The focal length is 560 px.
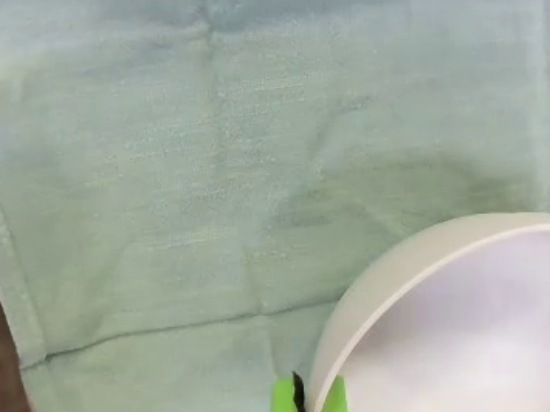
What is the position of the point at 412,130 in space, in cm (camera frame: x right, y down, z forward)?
(4.5, -2.5, 18.1)

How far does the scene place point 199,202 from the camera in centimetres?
17.7

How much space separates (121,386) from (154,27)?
0.122 m

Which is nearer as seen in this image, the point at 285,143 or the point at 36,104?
the point at 36,104

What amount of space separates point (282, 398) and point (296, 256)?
2.53 inches

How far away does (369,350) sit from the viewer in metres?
0.167

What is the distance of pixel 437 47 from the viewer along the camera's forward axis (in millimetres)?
173

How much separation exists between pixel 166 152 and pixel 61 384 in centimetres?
8.7

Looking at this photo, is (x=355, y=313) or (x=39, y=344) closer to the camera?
(x=355, y=313)

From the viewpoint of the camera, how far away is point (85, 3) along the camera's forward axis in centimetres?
14.5

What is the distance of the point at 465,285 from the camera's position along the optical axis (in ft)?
0.535

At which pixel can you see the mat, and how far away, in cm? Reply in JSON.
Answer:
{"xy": [259, 62], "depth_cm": 16.7}

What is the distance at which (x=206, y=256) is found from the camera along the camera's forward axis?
0.183m

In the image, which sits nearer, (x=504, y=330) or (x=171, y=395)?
(x=504, y=330)

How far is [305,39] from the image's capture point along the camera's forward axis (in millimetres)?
166

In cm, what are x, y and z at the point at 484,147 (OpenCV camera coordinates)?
(7.3, -2.0, 18.6)

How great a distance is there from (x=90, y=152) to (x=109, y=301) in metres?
0.050

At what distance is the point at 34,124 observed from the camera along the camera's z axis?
15.3 cm
